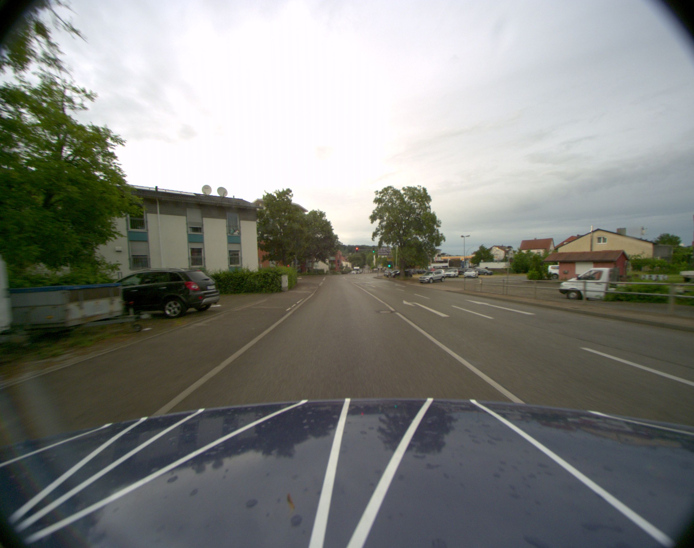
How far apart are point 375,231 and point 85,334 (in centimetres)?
3579

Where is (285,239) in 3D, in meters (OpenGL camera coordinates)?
(-7.33, 4.31, -28.29)

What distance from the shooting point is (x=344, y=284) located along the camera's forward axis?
3116 centimetres

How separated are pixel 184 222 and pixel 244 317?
15886 millimetres

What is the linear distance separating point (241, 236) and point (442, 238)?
28.1 m

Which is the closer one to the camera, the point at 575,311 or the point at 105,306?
the point at 105,306

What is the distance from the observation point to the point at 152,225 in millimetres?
18745

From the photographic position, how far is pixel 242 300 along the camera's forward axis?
1454 cm

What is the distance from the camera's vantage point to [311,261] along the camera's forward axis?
70.5m

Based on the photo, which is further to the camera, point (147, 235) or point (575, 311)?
point (147, 235)

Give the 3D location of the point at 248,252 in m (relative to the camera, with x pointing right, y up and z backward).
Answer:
(-9.43, 2.30, -22.97)

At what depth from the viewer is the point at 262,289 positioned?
18.1 meters

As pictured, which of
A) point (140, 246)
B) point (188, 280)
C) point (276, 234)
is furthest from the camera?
point (276, 234)

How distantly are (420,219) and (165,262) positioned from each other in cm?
3391

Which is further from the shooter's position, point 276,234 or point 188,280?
point 276,234

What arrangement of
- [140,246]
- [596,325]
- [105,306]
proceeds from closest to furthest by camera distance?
[105,306], [596,325], [140,246]

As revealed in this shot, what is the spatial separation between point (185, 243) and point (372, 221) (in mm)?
26603

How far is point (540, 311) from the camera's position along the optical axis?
957cm

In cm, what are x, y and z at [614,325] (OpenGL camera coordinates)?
(756, -139, -692)

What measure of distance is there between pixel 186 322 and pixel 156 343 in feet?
8.26

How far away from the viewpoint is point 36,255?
346 inches

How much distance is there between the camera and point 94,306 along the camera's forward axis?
602 cm

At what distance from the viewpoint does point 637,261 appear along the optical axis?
39.6 metres
